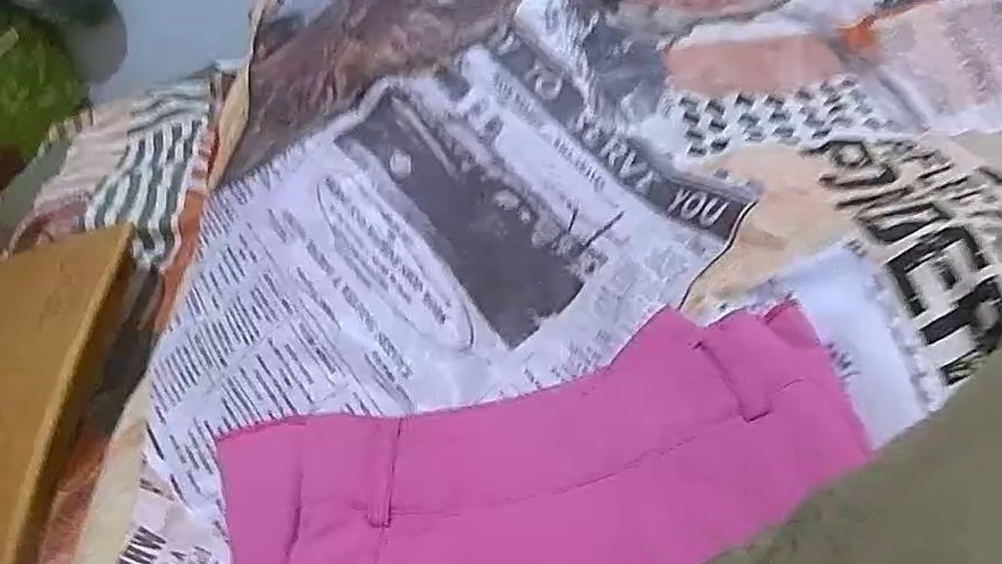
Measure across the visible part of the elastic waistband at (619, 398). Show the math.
Actual size ~ 21.9 cm
Edges: (301, 491), (818, 341)
Size in pixels = sqrt((818 - 301)**2 + (491 - 341)**2) = 538 px
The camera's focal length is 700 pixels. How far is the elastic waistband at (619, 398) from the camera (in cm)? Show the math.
Distance from the camera = focal length * actual size / size in pixels = 700 * 21.9 / 538 = 28.5 cm
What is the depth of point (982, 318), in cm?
21.9
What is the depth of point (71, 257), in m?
0.47
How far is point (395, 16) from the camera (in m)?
0.41
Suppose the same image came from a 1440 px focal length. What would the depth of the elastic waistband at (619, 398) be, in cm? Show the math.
Distance from the camera = focal length * actual size / size in pixels = 1440 * 21.9 / 538 = 58.6 cm
